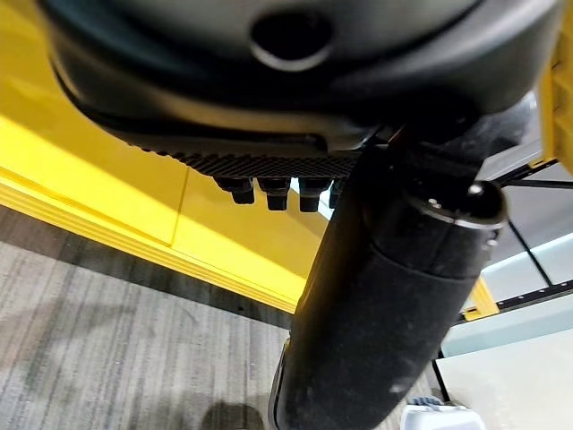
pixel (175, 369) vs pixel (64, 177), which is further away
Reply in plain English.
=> Pixel (175, 369), by depth.
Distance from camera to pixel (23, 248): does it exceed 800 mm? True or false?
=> false
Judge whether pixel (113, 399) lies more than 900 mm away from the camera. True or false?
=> false
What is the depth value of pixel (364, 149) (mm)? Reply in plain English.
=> About 68 mm from the camera.
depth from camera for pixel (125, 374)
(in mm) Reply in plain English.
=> Roughly 481 mm from the viewpoint.
